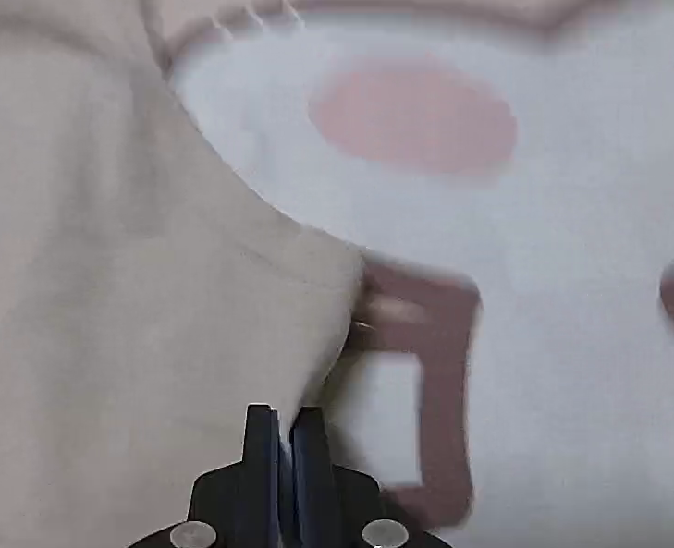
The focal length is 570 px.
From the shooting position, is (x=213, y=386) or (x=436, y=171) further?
(x=436, y=171)

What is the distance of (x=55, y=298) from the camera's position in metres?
0.16

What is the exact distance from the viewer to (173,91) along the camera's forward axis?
18.8 centimetres

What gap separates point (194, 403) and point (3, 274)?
80 millimetres

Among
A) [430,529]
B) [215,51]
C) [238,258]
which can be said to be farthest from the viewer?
[215,51]

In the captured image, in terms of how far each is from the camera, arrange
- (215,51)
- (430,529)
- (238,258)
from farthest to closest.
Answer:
(215,51)
(238,258)
(430,529)

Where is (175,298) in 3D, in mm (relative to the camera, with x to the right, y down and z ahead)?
(-45, 7, 154)

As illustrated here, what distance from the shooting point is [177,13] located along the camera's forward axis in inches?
8.06

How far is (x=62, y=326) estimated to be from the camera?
0.15m

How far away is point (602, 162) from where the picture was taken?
0.518ft

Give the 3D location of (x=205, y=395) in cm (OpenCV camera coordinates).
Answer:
(-3.3, 3.1, 14.1)

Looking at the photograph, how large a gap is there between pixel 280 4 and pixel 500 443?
0.558 feet

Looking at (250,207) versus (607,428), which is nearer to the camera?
(607,428)

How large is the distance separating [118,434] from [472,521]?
93mm

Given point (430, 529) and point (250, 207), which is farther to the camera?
point (250, 207)

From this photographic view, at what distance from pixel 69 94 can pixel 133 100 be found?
2.7 cm

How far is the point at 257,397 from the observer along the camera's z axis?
13.7cm

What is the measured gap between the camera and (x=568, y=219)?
0.499ft

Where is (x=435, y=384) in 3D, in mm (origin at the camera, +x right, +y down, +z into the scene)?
(25, 27, 139)

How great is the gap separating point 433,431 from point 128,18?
0.601 feet

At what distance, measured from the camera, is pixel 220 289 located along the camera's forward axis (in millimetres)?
153

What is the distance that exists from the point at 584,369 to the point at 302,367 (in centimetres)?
7.2

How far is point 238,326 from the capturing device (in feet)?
0.48
